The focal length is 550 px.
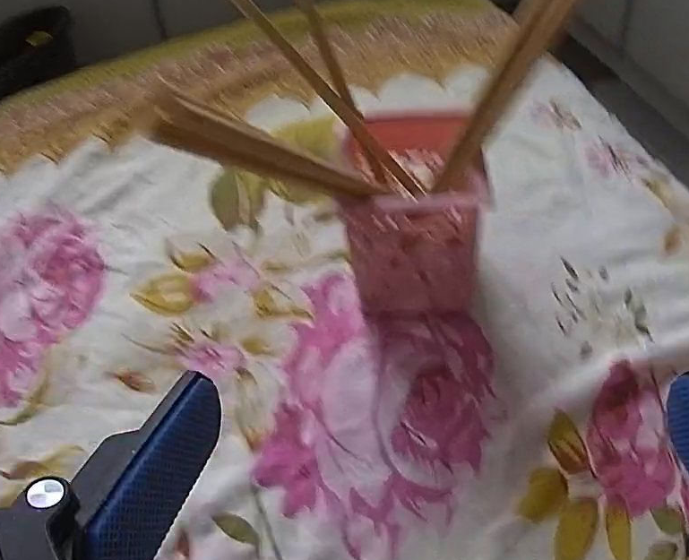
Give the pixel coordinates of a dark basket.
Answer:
(12, 55)

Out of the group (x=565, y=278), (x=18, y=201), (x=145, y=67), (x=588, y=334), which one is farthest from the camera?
(x=145, y=67)

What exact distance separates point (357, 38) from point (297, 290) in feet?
1.01

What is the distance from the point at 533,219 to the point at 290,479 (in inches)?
9.27

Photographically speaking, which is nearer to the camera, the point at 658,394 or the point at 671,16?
the point at 658,394

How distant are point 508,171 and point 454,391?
18.4 centimetres

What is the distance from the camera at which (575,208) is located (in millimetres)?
368

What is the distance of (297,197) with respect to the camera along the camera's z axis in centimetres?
40.4

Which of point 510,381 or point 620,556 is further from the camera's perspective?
point 510,381

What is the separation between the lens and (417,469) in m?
0.28

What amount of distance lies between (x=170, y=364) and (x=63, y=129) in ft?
0.98

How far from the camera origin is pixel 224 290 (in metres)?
0.36

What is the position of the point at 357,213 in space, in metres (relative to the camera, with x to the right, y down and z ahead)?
(0.006, -0.031, 0.262)

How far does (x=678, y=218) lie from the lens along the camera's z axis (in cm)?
34.8

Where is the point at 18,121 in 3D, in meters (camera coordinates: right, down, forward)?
(-0.359, -0.155, 0.502)

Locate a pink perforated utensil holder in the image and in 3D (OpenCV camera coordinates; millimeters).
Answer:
(417,254), at (38, -14, 286)

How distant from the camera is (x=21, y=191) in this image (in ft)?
1.44

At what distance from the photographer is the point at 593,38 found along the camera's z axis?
969 mm

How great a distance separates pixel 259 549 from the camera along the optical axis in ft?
0.85
